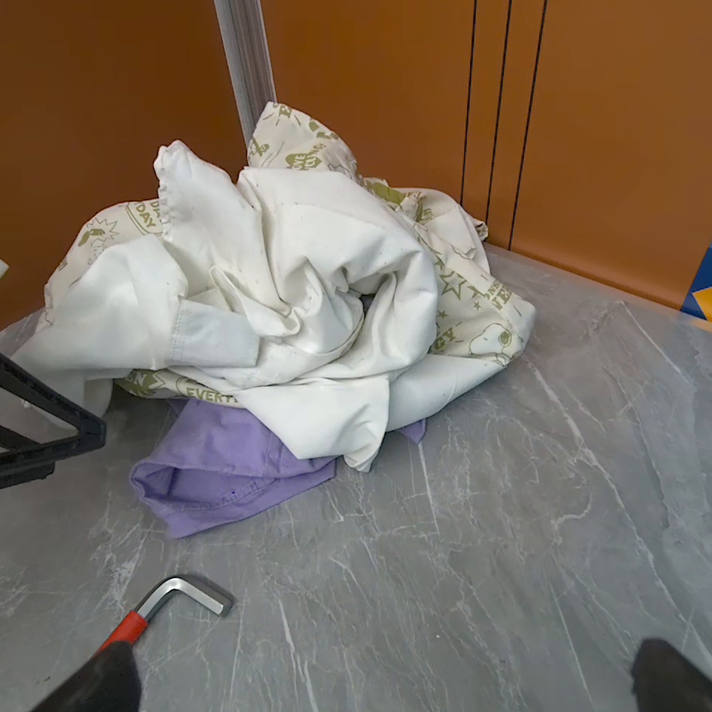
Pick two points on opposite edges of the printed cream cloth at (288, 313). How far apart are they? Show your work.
Actual size ≈ 33.2 cm
Edge pixels: (106, 210), (445, 403)
Size in the image = √((445 − 106)² + (403 − 210)²) = 390 px
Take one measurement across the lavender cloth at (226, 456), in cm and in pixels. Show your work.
Actual size ≈ 9.0 cm
Edge pixels: (200, 400), (254, 514)
Size in the image = √((254 − 200)² + (514 − 400)²) = 126 px
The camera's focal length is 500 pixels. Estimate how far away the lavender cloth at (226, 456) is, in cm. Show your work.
Distance from the camera = focal length × actual size / size in the image = 500 × 9.0 / 126 = 35.7 cm
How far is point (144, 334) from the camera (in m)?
0.350
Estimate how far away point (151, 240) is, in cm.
34.3
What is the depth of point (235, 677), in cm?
29.4
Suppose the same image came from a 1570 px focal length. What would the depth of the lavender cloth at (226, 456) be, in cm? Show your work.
Distance from the camera = focal length × actual size / size in the image = 1570 × 9.0 / 126 = 112.1 cm
